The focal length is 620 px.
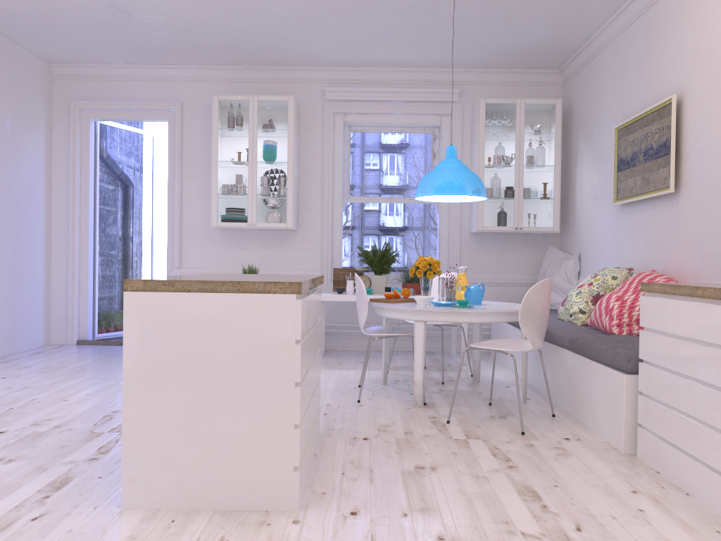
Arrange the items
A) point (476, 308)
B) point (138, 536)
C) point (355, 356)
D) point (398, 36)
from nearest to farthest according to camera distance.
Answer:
1. point (138, 536)
2. point (476, 308)
3. point (398, 36)
4. point (355, 356)

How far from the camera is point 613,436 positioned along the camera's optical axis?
318cm

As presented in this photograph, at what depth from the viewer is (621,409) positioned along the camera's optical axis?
3.09 metres

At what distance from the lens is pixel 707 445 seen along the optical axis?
239 centimetres

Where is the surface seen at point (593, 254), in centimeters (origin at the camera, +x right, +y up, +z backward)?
(207, 14, -556)

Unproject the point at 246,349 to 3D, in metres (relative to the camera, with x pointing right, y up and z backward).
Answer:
(-0.42, -0.29, -2.28)

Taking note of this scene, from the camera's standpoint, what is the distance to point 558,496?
247 centimetres

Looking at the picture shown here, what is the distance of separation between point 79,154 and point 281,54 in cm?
241

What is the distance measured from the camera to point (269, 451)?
2288 millimetres

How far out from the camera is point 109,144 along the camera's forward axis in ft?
22.8

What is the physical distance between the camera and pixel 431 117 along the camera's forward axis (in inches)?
258

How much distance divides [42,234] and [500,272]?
475 centimetres

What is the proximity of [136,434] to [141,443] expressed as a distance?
0.04 metres

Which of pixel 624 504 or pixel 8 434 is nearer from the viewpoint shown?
pixel 624 504

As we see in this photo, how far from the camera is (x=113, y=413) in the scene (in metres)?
3.69

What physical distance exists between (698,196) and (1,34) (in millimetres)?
5850

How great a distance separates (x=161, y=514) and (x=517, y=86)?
18.4 ft

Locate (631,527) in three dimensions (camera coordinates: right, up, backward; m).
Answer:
(0.95, -0.90, -2.19)

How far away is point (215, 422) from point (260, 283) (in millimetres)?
536

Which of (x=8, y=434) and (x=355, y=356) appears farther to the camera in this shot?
(x=355, y=356)

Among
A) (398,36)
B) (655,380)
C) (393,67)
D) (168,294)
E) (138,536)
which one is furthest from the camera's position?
(393,67)

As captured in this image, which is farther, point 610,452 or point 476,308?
point 476,308

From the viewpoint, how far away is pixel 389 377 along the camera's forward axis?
16.4ft
